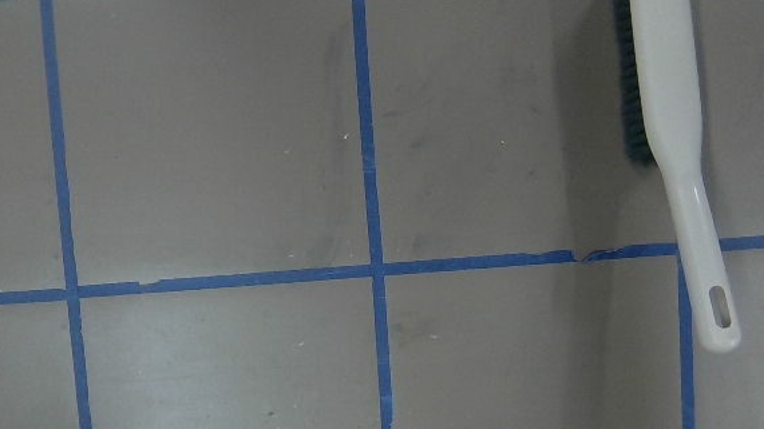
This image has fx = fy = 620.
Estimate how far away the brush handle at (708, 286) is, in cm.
41.3
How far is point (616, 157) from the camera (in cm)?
47.6
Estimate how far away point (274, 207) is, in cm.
48.6
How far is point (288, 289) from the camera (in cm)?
49.0
